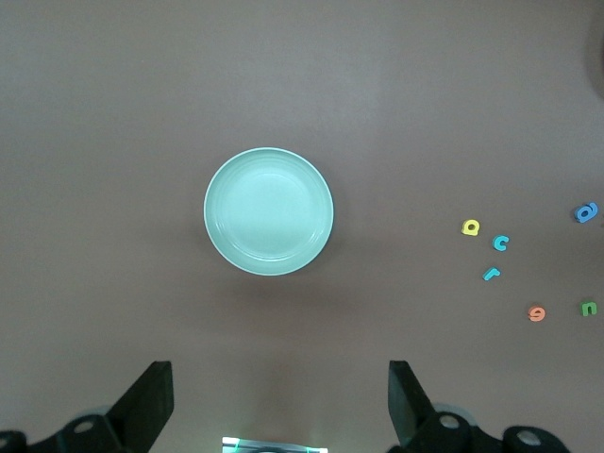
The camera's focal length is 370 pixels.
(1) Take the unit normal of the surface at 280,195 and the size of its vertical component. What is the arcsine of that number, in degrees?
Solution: about 89°
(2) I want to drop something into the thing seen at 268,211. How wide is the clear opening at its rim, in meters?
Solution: about 0.186 meters
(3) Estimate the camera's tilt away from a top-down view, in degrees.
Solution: about 12°
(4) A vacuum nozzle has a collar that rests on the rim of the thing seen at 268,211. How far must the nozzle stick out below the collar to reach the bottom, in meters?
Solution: about 0.021 meters
